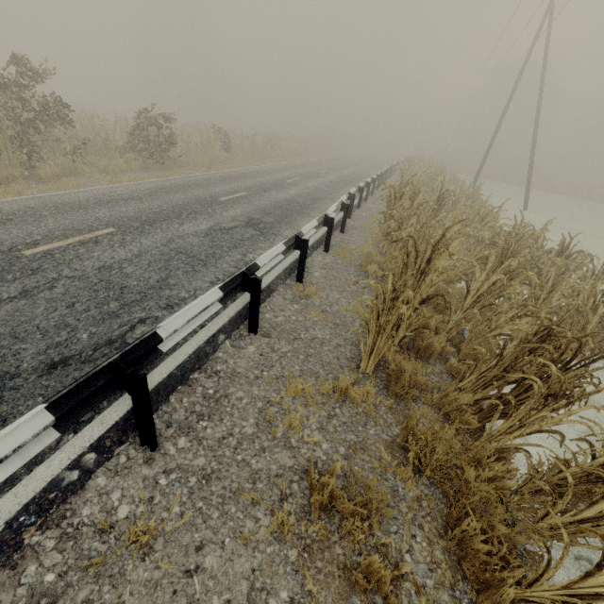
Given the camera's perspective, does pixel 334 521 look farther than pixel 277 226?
No

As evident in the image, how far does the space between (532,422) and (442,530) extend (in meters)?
1.41

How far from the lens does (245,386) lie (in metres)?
3.59

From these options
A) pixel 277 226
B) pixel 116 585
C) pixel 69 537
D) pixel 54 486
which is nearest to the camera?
pixel 116 585

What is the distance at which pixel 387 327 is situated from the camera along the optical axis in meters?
3.65

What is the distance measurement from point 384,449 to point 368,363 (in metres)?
1.14

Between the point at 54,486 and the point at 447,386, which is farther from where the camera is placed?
the point at 447,386

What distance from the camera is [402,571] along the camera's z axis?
212cm

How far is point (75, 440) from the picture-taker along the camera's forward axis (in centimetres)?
260

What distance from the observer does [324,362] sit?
4145 mm

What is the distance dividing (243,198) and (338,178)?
9771 mm

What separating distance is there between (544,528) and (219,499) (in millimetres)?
2964

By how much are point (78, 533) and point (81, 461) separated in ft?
1.72

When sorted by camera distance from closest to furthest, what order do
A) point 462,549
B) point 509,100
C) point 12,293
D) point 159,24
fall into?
1. point 462,549
2. point 12,293
3. point 509,100
4. point 159,24

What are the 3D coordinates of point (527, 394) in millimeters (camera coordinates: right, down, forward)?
(2540, 1038, 3408)

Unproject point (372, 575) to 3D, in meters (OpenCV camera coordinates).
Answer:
(0.50, 1.94, 2.15)

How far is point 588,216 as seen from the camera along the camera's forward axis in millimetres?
26984

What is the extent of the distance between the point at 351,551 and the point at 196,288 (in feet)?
13.2

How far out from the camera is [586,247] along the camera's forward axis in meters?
15.6

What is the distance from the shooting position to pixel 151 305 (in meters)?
4.37

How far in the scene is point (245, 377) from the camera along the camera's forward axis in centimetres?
372

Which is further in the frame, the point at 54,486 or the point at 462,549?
the point at 462,549
